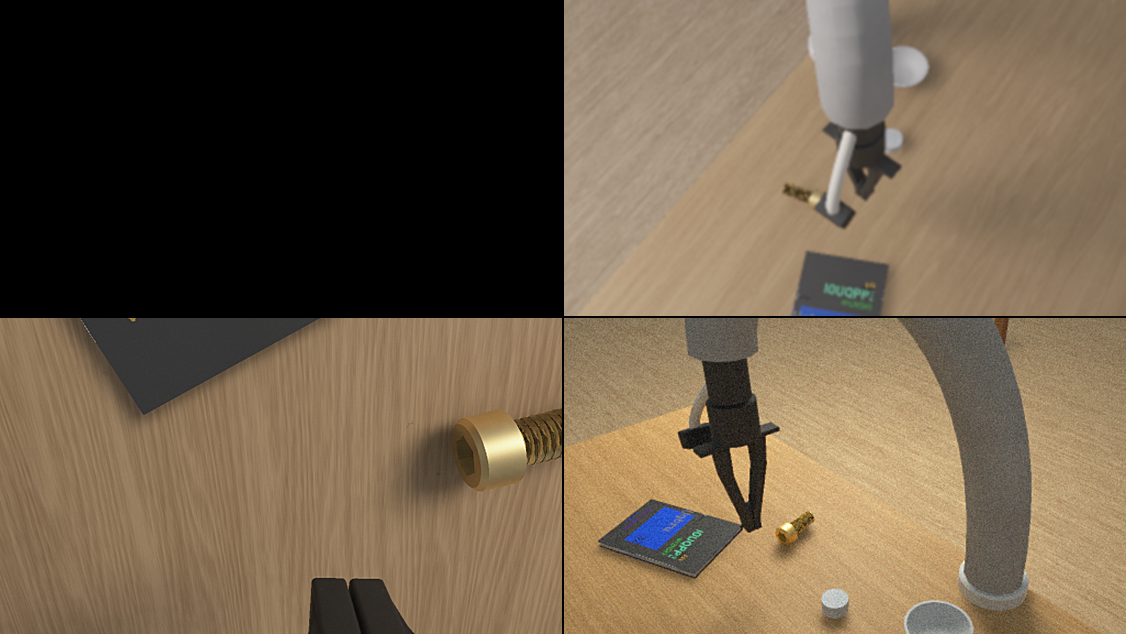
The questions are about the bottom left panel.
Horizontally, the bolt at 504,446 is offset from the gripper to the right.
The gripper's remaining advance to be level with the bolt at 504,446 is 4.7 cm.
